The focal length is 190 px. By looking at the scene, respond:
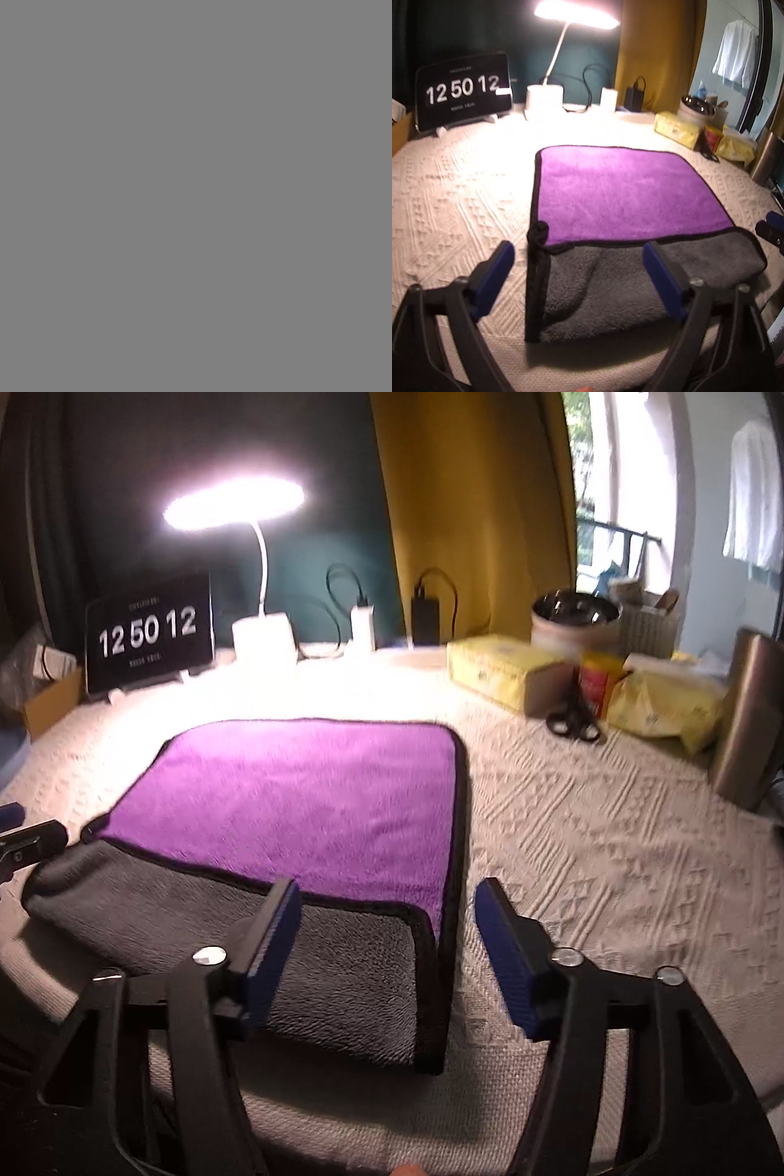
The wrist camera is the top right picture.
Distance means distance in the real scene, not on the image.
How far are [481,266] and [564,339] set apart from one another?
78mm

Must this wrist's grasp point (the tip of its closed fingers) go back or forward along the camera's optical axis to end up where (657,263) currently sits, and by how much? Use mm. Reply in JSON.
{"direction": "back", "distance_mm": 41}

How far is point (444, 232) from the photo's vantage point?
0.155m

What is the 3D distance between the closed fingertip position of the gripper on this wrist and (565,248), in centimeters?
3.4

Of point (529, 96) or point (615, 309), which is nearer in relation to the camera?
point (615, 309)

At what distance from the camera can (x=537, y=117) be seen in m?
0.401

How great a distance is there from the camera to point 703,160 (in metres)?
0.377

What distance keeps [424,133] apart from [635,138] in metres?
0.497

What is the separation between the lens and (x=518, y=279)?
0.468ft

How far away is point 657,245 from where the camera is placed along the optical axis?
10.2 centimetres

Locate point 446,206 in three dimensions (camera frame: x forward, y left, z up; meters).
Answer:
(0.179, 0.174, -0.013)

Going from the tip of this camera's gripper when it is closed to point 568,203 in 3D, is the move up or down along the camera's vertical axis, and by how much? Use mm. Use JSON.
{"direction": "up", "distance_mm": 26}

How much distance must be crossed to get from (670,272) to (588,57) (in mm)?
511

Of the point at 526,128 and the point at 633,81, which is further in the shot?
the point at 633,81

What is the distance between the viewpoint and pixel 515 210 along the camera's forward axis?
20.0 centimetres

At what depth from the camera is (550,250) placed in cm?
15.7

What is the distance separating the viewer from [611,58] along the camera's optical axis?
0.406 m

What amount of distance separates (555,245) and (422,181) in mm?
236

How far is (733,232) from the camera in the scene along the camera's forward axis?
0.206 meters

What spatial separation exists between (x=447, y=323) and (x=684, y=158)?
1.503 feet

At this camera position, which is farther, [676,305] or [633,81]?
[633,81]

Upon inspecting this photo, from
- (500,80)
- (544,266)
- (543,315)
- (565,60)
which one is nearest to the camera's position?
(543,315)

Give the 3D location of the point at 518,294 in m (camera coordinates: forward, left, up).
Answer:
(0.133, 0.058, -0.084)

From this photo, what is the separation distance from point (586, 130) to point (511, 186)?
231 millimetres

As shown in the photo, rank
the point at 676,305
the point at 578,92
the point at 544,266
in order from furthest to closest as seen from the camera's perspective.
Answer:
the point at 578,92
the point at 544,266
the point at 676,305

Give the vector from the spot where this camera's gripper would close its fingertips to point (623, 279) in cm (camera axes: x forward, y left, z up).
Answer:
(1.4, -3.9, -3.7)

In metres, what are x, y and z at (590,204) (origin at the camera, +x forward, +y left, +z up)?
(0.219, -0.003, -0.010)
